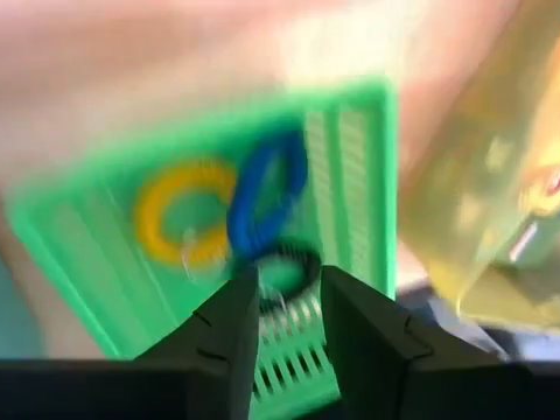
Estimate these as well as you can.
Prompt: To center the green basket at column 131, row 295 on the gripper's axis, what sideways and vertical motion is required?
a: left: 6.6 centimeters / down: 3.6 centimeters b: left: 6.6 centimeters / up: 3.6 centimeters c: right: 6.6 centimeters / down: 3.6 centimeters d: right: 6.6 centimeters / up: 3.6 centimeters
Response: a

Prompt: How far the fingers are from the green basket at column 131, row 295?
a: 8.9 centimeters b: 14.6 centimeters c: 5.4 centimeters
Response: a

